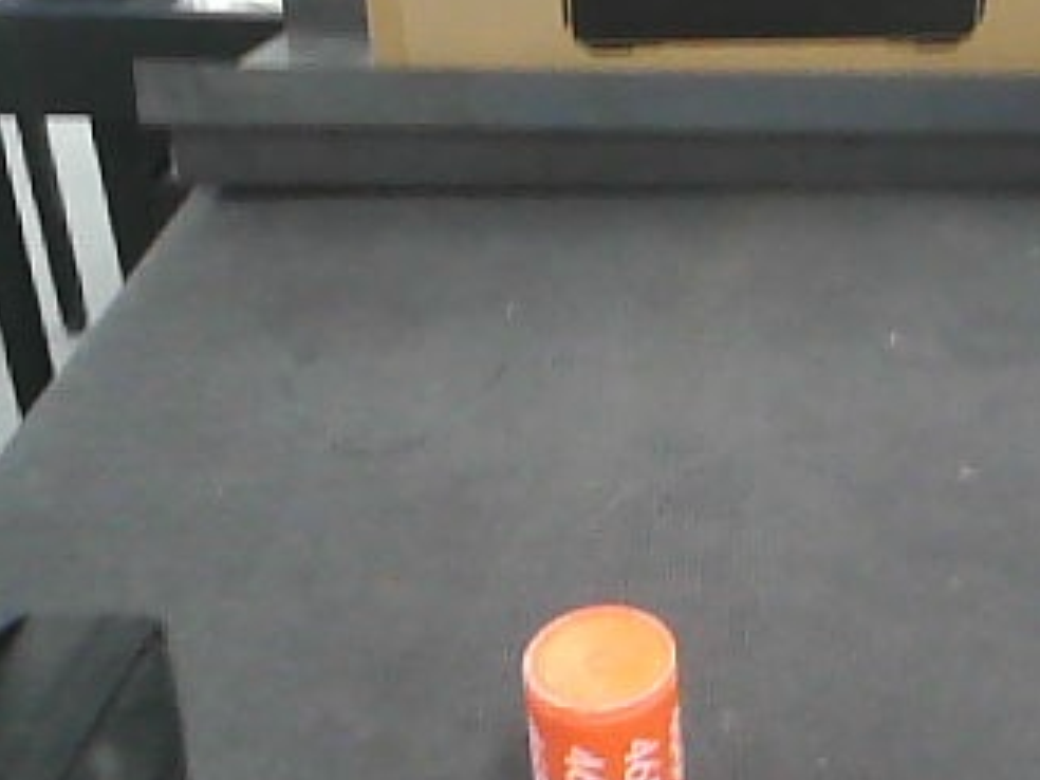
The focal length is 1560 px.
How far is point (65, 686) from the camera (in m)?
0.098
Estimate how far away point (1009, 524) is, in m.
0.652
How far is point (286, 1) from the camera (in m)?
1.171
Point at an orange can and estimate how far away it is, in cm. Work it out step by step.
Location: (604, 661)
Edges: (532, 759), (680, 750)
Size in the image = √((680 − 532)² + (759 − 750)²) = 148 px
True size ≈ 4.4 cm
Depth = focal length × true size ÷ size in the image = 1560 × 4.4 ÷ 148 = 46.4 cm
